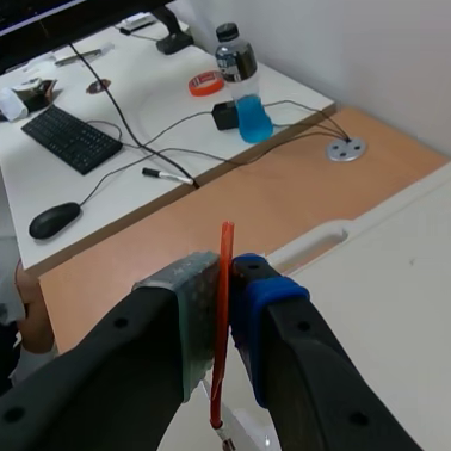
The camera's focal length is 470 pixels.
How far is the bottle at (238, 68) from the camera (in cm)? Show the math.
True size ≈ 22.4 cm
Opposite edges: (224, 24), (262, 139)
Size in the image = sqrt((262 - 224)^2 + (139 - 24)^2) = 121 px
Depth = focal length * true size / size in the image = 470 * 22.4 / 121 = 87.0 cm
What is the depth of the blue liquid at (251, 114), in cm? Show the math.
True size ≈ 9.0 cm
Opposite edges: (246, 97), (260, 141)
Size in the image = sqrt((260 - 246)^2 + (141 - 97)^2) = 46 px
Depth = focal length * true size / size in the image = 470 * 9.0 / 46 = 92.0 cm
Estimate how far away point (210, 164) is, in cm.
92.7
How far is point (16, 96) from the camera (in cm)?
132.7
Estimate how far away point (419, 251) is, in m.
0.386
